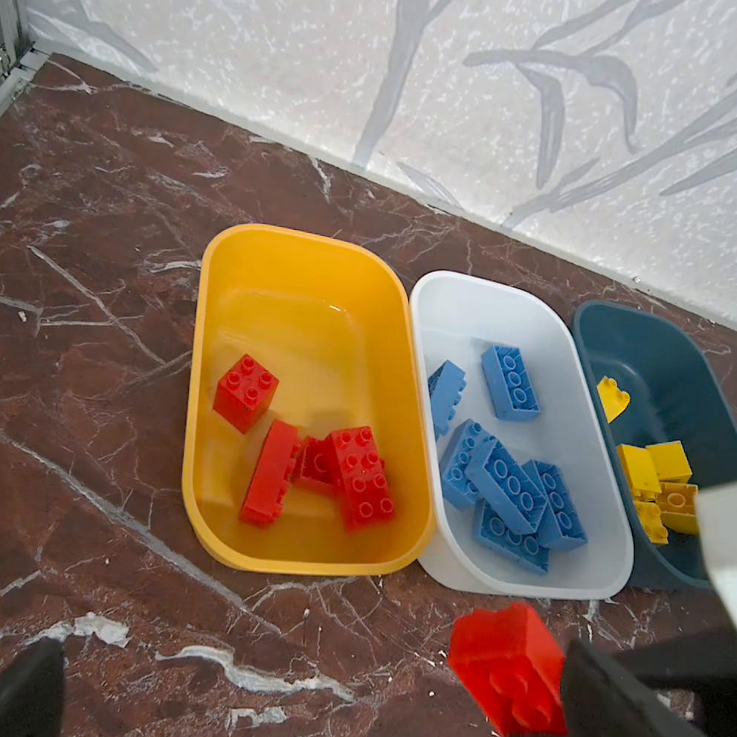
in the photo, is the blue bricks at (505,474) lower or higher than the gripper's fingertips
Higher
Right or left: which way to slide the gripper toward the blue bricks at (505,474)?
right
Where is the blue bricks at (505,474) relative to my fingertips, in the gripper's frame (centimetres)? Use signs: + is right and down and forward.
(15.2, 14.1, 25.2)
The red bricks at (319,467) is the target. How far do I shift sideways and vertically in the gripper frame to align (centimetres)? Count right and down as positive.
(0.9, 12.6)
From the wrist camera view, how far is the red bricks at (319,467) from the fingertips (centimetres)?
27.3
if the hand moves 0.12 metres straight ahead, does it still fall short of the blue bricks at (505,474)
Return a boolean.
True
